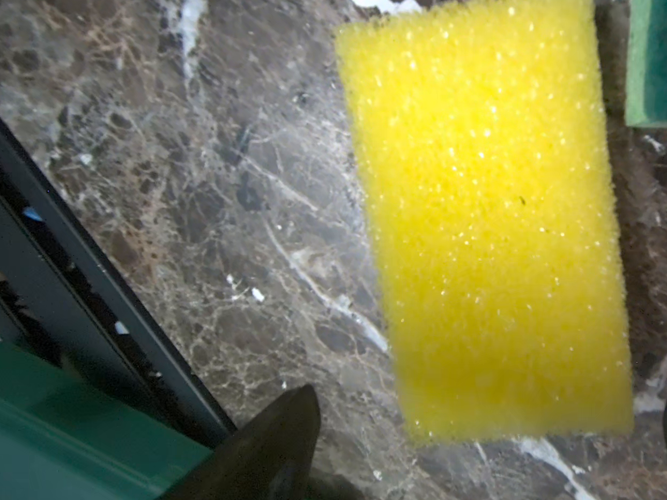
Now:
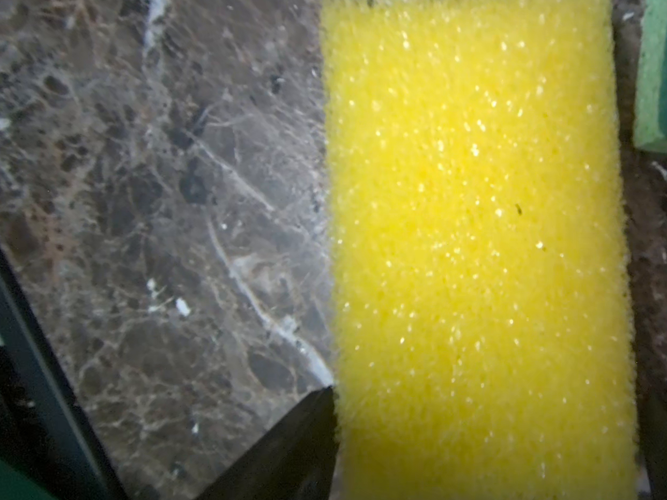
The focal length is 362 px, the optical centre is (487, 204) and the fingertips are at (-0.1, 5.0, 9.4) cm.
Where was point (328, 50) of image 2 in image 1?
[346, 76]
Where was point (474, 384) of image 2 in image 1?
[498, 341]
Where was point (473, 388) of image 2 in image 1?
[497, 345]
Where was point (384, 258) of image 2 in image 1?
[415, 249]
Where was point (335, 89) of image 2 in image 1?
[356, 111]
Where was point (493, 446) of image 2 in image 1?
[517, 387]
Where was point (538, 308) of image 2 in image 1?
[545, 279]
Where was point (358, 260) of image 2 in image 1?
[395, 252]
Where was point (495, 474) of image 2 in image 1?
[520, 406]
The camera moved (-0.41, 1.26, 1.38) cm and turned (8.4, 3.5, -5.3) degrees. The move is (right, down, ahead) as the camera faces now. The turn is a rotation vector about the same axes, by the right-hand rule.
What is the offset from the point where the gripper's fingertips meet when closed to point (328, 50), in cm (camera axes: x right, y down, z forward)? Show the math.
In image 1: (346, 76)
Lens distortion: small
Corrected for the turn = (346, 76) rotated by (-8.4, -3.5, 5.3) degrees = (336, 118)
Shift in y = 118 - 50 = 68 px
Pixels from centre = 118 - 204 = -86 px
Depth = (focal length × move down - pixels from centre × move ahead) / shift = (362 × 1.26 - (-86) × 1.38) / 68 = (456.12 - (-118.68)) / 68 = 574.8 / 68 = 8.5 cm
Right of the camera ≈ -3.7 cm
Down from the camera ≈ -3.4 cm
From the fingertips = (right, down, depth) - fingertips = (-3.7, -3.4, 8.5) - (-0.1, 5.0, 9.4) = (-3.6, -8.4, -0.9) cm
Between the fingers? no
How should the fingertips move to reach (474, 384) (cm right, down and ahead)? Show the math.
In image 1: (498, 341)
Lens distortion: small
Corrected for the turn = (498, 341) rotated by (-8.4, -3.5, 5.3) degrees = (460, 405)
Shift in y = 405 - 384 = 21 px
Pixels from centre = 405 - 204 = 201 px
Depth = (focal length × move down - pixels from centre × move ahead) / shift = (362 × 1.26 - 201 × 1.38) / 21 = (456.12 - 277.38) / 21 = 178.74 / 21 = 8.5 cm
Right of the camera ≈ -0.3 cm
Down from the camera ≈ 4.0 cm
From the fingertips = (right, down, depth) - fingertips = (-0.3, 4.0, 8.5) - (-0.1, 5.0, 9.4) = (-0.2, -1.0, -0.9) cm
Between the fingers? maybe
